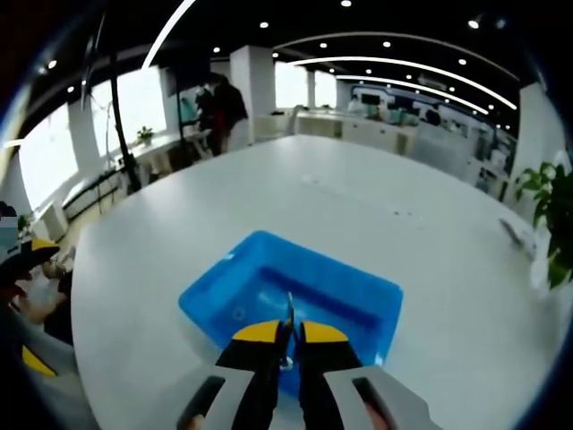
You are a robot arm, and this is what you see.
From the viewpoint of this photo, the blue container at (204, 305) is 0.163 meters away.
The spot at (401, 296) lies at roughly 0.142 meters from the camera.
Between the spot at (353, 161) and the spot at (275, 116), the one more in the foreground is the spot at (353, 161).
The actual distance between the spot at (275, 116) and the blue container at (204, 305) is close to 3.234 meters.
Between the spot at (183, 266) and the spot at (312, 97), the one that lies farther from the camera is the spot at (312, 97).
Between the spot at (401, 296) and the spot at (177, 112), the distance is 1.820 meters.
